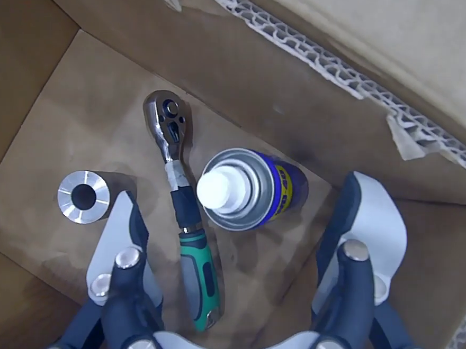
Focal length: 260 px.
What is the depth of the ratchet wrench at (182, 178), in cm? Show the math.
Physical span ≈ 18.9 cm
Endpoints: (162, 90), (215, 322)
Span in the image = √((215 − 162)² + (322 − 90)²) = 238 px
Depth = focal length × physical span / span in the image = 260 × 18.9 / 238 = 20.6 cm
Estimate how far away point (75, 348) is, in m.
0.07
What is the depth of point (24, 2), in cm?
16.2
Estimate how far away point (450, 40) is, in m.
0.07
